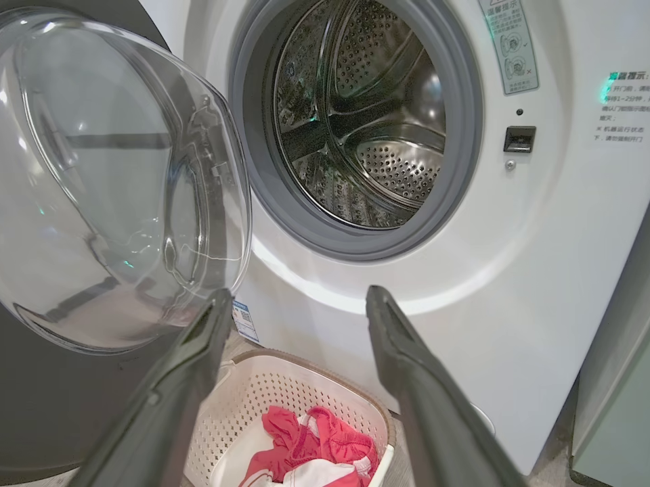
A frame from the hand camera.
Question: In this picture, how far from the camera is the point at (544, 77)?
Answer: The camera is separated from the point at (544, 77) by 10.7 inches.

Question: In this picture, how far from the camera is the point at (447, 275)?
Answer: The camera is separated from the point at (447, 275) by 16.0 inches.

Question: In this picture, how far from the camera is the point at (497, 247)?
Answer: The camera is separated from the point at (497, 247) by 13.9 inches.

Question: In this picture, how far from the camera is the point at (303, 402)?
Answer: The camera is separated from the point at (303, 402) by 22.3 inches.

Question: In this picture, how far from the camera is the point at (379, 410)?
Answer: The camera is separated from the point at (379, 410) by 17.7 inches.

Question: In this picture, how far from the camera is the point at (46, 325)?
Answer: The camera is separated from the point at (46, 325) by 7.8 inches.

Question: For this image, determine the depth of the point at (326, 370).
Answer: Relative to the camera, the point at (326, 370) sits at a depth of 20.0 inches.

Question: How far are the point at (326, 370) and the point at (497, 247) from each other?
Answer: distance from the point at (326, 370) to the point at (497, 247) is roughly 11.9 inches

